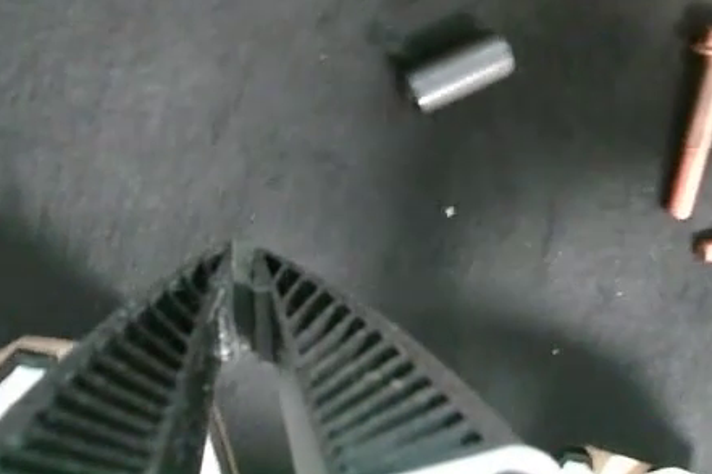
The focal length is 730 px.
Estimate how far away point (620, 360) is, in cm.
29.1
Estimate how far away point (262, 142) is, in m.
0.257
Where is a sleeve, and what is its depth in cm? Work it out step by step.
Position in the image: (459, 68)
Endpoints: (408, 96), (511, 50)
Apparent span = √((511 - 408)² + (96 - 50)²) = 113 px
Physical span ≈ 3.9 cm
Depth = focal length · physical span / apparent span = 730 · 3.9 / 113 = 25.2 cm
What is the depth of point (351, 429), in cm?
8.8
